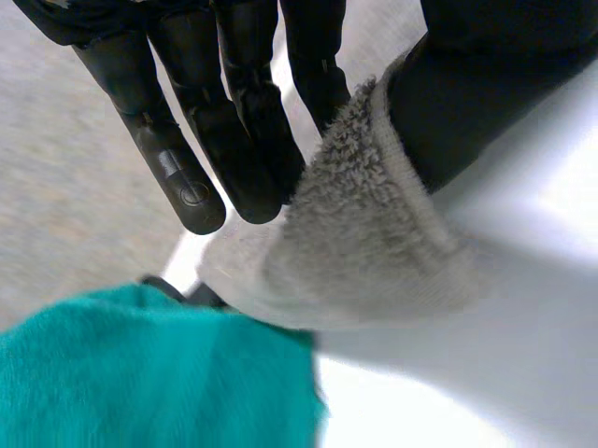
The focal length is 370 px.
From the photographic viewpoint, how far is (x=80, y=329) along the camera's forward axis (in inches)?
8.74

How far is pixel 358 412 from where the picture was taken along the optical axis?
0.178 meters

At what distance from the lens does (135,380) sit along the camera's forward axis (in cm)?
20.2

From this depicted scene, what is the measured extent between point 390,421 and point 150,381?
0.426 feet

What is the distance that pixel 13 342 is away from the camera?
212mm

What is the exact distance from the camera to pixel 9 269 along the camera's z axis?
489 millimetres

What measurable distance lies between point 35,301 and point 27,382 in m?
0.392

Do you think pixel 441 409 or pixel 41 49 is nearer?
pixel 441 409

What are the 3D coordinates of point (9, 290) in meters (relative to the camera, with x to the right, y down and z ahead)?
(-0.393, 0.086, 0.492)

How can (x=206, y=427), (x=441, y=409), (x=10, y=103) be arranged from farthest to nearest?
(x=10, y=103), (x=206, y=427), (x=441, y=409)

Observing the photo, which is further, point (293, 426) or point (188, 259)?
point (188, 259)

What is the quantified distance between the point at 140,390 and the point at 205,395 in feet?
0.115

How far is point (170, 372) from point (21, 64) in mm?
483

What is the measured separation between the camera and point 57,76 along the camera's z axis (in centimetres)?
48.7

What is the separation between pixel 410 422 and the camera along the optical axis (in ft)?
0.522

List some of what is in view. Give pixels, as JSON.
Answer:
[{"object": "grey towel", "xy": [364, 233]}]

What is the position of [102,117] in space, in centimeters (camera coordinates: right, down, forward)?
(-28.1, -15.7, 51.8)

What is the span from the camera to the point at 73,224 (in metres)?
0.518
